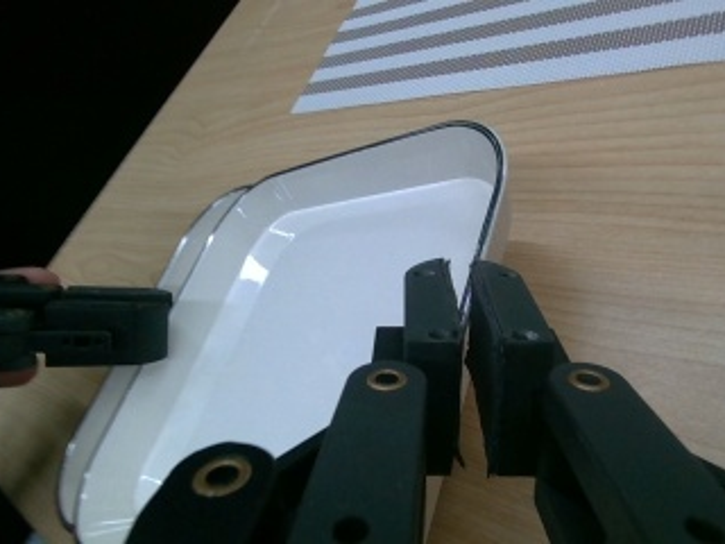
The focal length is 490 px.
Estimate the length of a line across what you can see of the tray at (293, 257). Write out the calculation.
Actual size ≈ 19.1 cm
Opposite edges: (60, 494), (487, 129)
Size in pixels = √((487 − 60)² + (494 − 129)²) = 562 px
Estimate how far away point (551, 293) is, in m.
0.16
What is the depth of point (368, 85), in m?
0.27
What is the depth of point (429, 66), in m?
0.25
